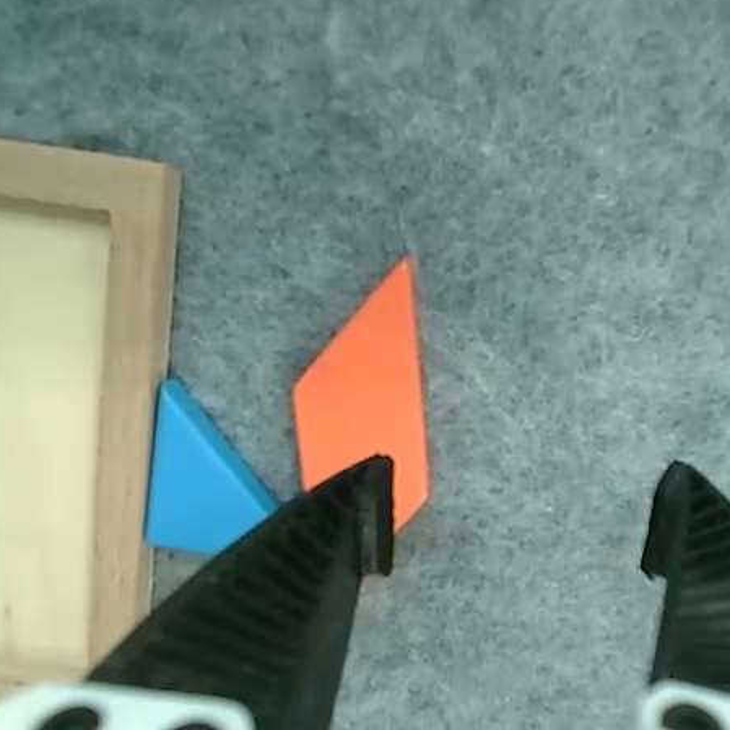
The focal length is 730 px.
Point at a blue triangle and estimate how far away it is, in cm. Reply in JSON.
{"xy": [195, 478], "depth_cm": 15.0}
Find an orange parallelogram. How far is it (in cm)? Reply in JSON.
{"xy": [366, 397], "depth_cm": 14.7}
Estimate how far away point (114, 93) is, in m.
0.144
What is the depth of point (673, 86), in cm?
14.4
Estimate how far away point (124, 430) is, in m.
0.148
